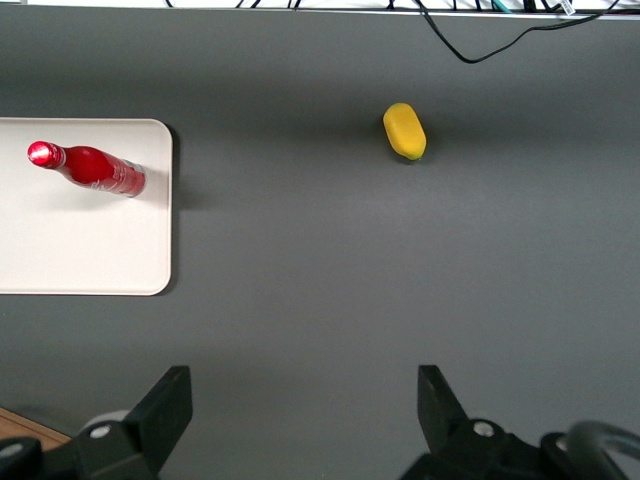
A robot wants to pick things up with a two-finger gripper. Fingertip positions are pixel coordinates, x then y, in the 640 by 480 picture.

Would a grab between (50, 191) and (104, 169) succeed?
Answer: No

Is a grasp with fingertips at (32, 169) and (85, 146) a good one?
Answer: Yes

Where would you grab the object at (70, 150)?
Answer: [[58, 186], [76, 139]]

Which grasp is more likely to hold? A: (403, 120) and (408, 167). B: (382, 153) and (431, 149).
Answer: B

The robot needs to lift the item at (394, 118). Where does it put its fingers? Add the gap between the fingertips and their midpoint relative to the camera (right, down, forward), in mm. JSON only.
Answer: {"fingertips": [[378, 118], [421, 159]], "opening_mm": 90, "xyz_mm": [113, -153, 578]}

